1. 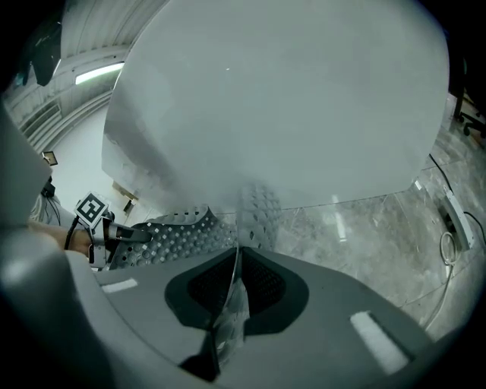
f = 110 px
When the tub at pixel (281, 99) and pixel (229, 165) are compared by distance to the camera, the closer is the tub at pixel (281, 99).
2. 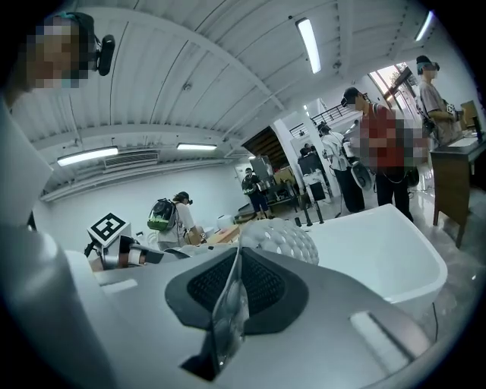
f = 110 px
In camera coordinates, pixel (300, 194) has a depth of 3282 mm.
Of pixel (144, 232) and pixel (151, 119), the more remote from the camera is pixel (144, 232).
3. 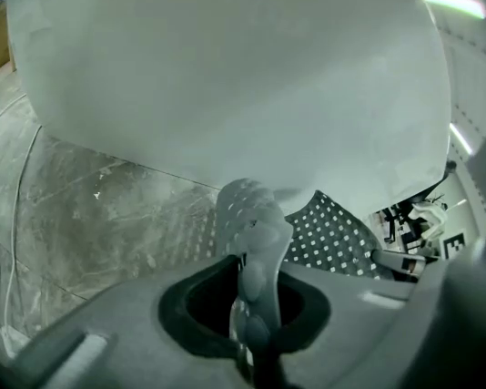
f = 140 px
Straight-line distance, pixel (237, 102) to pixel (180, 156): 182 mm.
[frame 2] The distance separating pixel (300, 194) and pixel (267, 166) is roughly 1513 mm.
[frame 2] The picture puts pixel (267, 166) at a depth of 4055 mm.
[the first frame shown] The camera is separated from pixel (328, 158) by 212 mm.
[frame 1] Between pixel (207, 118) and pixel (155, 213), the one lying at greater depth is pixel (155, 213).
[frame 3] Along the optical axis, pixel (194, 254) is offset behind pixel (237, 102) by 98 mm.
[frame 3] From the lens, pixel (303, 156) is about 300 mm away.
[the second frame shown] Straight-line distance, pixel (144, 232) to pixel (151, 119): 2802 mm.
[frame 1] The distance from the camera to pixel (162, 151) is 295 mm.
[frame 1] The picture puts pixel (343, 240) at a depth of 227 mm.
